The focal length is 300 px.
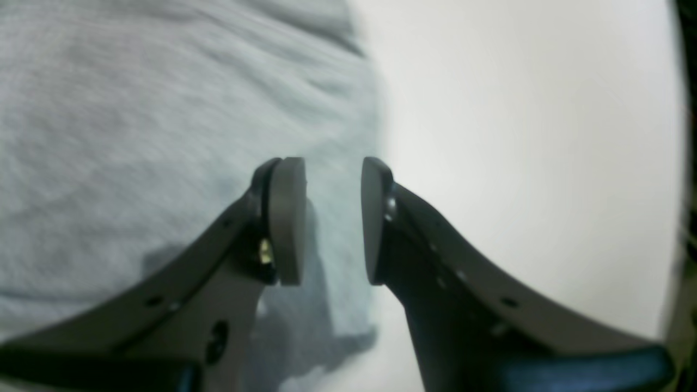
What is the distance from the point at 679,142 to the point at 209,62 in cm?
47.6

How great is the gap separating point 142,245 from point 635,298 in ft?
1.421

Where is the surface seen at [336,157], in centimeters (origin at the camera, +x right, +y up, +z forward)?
(-0.9, 2.6, 19.9)

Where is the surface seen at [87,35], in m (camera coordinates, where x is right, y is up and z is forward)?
(-0.138, 0.085, 0.155)

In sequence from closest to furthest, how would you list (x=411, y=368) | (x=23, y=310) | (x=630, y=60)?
1. (x=23, y=310)
2. (x=411, y=368)
3. (x=630, y=60)

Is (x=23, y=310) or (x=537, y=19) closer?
(x=23, y=310)

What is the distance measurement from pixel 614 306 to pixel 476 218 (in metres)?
0.188

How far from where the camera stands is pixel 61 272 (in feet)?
0.488

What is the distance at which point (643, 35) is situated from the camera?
1.000 ft

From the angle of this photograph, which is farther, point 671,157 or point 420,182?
point 671,157

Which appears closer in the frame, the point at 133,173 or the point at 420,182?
the point at 133,173

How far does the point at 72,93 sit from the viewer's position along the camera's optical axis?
15.2 centimetres

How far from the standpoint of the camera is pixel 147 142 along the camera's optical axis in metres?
0.162

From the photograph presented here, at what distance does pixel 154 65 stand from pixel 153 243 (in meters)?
0.098

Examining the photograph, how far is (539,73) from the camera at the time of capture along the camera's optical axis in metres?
0.259

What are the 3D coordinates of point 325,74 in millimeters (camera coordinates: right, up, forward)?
(-16, 82, 201)

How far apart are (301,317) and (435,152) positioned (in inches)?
5.93

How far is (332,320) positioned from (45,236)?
162 millimetres

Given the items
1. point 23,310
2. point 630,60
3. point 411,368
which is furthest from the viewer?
point 630,60

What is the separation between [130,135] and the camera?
0.523ft

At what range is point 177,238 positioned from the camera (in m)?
0.165

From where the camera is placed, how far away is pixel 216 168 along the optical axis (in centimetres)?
17.4

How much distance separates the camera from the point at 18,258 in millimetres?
143
